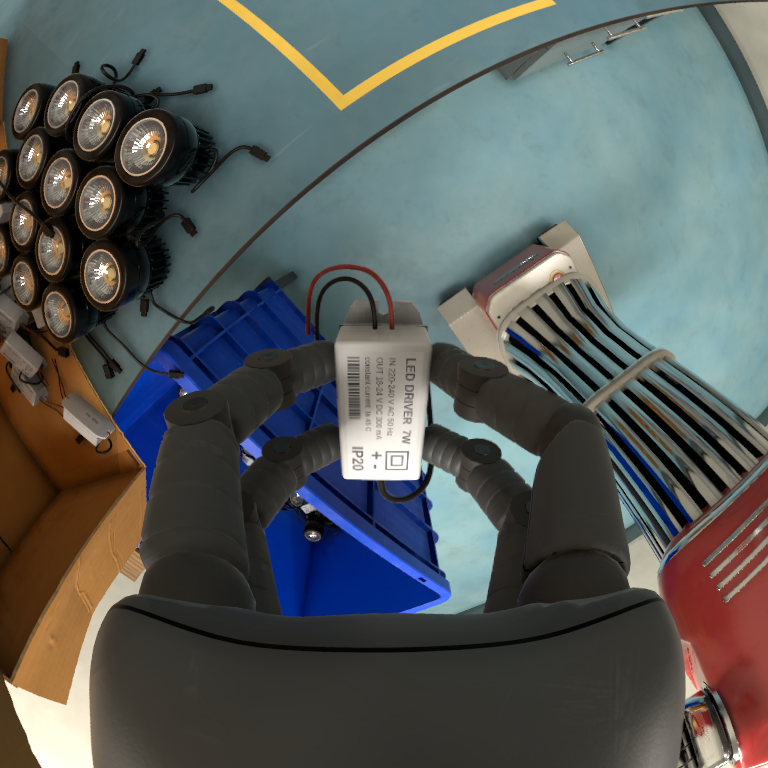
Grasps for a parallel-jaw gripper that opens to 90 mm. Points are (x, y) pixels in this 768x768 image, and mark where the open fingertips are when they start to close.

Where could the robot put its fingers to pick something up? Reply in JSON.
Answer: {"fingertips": [[69, 388], [117, 432]]}

